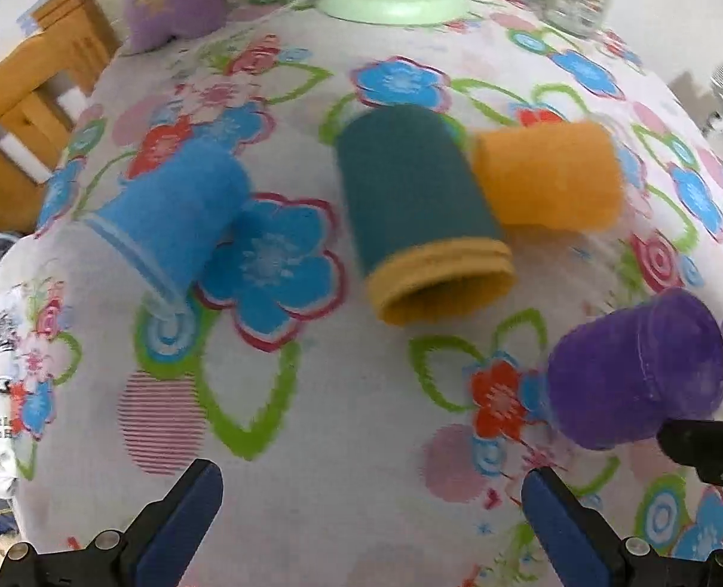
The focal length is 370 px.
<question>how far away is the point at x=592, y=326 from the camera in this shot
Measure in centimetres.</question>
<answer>13.5 centimeters</answer>
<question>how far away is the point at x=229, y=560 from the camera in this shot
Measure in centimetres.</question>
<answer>13.9 centimeters</answer>
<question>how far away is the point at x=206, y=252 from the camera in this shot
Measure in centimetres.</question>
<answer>17.6 centimeters</answer>
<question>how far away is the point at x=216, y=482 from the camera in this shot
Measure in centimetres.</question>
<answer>9.8 centimeters</answer>
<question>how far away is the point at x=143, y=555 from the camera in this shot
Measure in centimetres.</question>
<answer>5.4 centimeters</answer>
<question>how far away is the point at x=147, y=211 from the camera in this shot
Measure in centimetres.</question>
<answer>14.3 centimeters</answer>
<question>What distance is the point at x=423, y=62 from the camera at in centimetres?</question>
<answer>27.3 centimeters</answer>
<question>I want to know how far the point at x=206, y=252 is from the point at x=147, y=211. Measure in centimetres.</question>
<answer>4.1 centimeters</answer>
